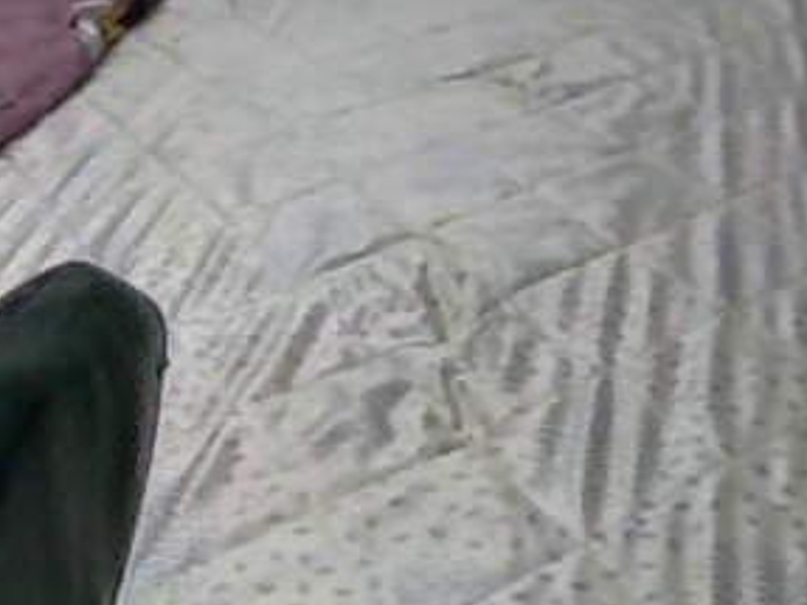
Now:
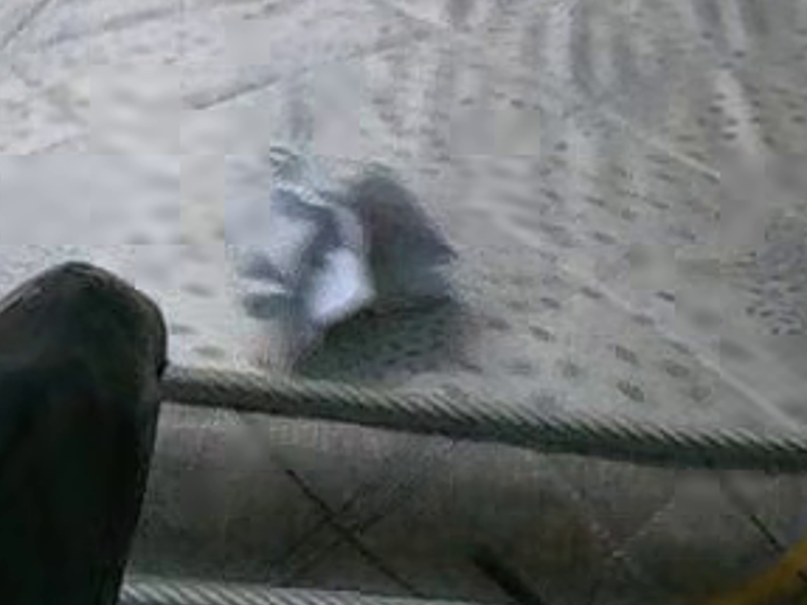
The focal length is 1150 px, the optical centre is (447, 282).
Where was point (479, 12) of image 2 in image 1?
[614, 504]
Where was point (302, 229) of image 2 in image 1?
out of view
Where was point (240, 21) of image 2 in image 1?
[365, 529]
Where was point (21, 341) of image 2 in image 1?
on the gripper
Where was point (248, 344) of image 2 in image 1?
out of view
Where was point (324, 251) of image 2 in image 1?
out of view
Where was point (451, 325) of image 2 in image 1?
out of view
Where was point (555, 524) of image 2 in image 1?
out of view
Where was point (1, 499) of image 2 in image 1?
on the gripper
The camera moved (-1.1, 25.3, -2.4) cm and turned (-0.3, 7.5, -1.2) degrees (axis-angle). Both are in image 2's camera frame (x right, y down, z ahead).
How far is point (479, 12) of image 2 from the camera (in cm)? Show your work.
In image 1: (614, 504)
Lens distortion: small
Corrected for the turn = (614, 504) rotated by (0.3, -7.5, 1.2) degrees = (458, 497)
Disparity in y = 497 − 12 = 485 px
Pixels from centre = 497 − 282 = 215 px
Depth = (focal length × move down − pixels from centre × move ahead) ÷ disparity = (1150 × 25.3 − 215 × (-2.4)) ÷ 485 = (29095 − (-516)) ÷ 485 = 29611 ÷ 485 = 61.1 cm
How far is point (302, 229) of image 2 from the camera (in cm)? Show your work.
In image 1: out of view, so can't triangulate
Estimated depth ≈ 37.0 cm
